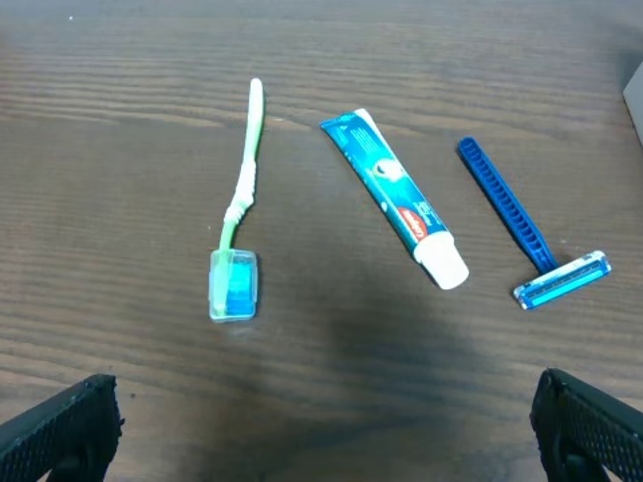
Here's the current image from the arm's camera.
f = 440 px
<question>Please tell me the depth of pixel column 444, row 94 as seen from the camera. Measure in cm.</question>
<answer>31.6 cm or so.</answer>
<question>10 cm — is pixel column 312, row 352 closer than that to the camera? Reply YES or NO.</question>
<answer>NO</answer>
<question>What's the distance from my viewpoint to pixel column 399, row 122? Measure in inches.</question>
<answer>I'd say 11.8 in.</answer>
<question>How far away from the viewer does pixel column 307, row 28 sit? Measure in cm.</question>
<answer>36.8 cm.</answer>
